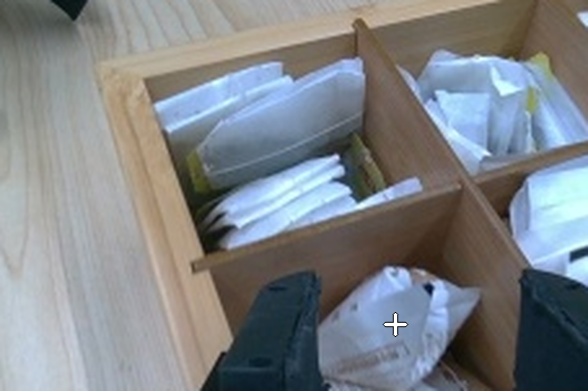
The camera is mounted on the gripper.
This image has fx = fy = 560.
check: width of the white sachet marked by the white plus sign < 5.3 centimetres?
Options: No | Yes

Yes

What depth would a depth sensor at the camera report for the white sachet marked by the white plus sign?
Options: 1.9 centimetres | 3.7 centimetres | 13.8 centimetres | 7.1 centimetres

13.8 centimetres

